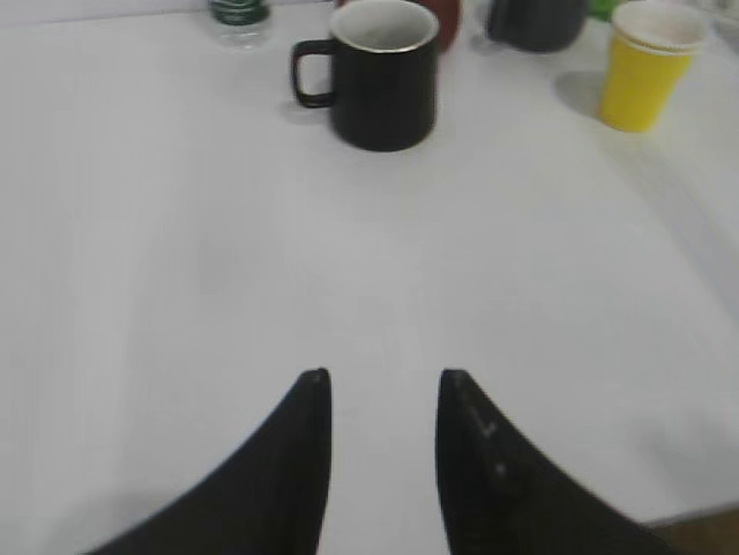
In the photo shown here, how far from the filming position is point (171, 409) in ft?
1.01

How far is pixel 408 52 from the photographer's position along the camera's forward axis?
40.6 cm

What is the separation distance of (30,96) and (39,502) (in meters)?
0.37

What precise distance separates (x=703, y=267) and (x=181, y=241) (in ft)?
1.16

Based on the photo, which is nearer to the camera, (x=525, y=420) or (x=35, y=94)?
(x=525, y=420)

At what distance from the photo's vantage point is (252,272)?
0.37m

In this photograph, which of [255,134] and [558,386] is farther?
[255,134]

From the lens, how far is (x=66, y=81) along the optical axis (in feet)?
1.71

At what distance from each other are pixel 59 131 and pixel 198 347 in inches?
10.14

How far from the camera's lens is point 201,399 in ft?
1.03

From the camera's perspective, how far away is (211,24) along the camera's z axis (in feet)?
1.96

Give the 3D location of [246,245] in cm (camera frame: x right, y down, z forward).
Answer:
(-8.5, -0.7, 39.0)

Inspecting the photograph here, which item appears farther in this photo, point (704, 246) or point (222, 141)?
point (222, 141)

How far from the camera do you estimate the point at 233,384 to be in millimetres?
320

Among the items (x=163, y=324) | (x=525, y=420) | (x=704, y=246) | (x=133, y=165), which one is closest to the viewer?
(x=525, y=420)

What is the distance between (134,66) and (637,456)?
0.52 metres

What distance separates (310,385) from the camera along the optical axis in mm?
107

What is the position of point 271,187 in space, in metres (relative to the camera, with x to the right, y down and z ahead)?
(-0.074, -0.052, 0.430)

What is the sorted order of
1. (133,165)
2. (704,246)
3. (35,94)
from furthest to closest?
1. (35,94)
2. (133,165)
3. (704,246)

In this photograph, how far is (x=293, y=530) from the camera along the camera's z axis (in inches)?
2.96

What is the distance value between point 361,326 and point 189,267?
12.3 cm

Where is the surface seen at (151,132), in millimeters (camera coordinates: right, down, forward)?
(-181, -103, 473)

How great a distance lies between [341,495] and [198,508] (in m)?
0.23
